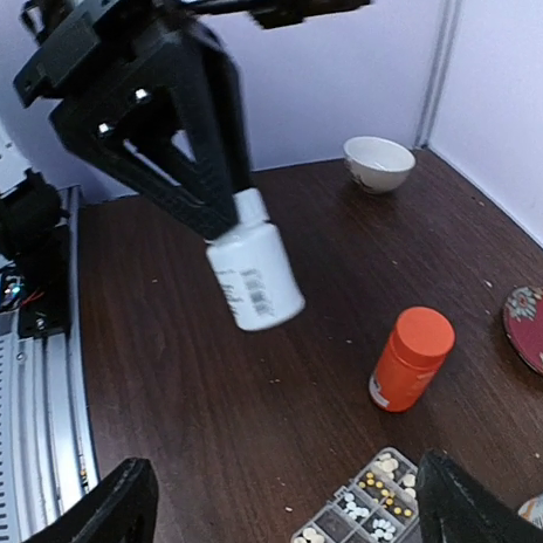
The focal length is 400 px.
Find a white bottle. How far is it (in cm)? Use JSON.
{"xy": [247, 259], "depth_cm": 15.9}
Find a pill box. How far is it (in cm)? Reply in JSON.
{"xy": [370, 516], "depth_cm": 29.2}
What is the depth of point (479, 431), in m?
0.354
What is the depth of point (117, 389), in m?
0.370
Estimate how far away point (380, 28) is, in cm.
62.7
